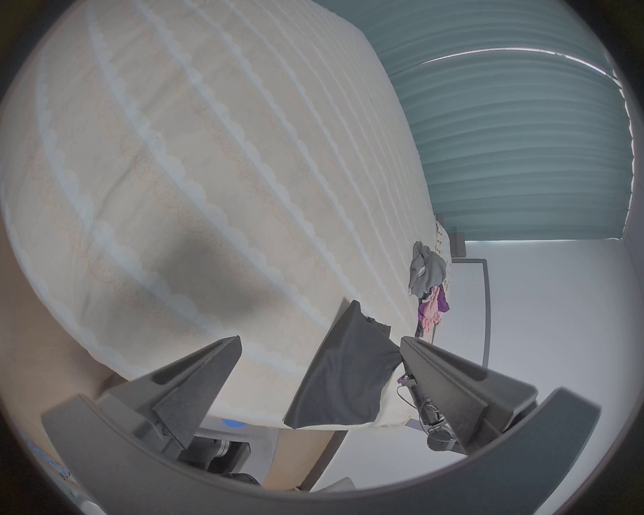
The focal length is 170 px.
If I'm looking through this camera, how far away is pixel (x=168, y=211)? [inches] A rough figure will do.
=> Estimated at 4 inches.
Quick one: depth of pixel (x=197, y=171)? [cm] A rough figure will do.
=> The depth is 12 centimeters.
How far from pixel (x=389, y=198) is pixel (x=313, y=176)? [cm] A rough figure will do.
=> Estimated: 30 centimeters.
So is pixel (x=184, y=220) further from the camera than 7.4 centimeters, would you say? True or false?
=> true
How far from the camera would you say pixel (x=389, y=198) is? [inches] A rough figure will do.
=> Looks like 18 inches.
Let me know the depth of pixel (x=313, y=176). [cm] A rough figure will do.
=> About 23 centimeters.
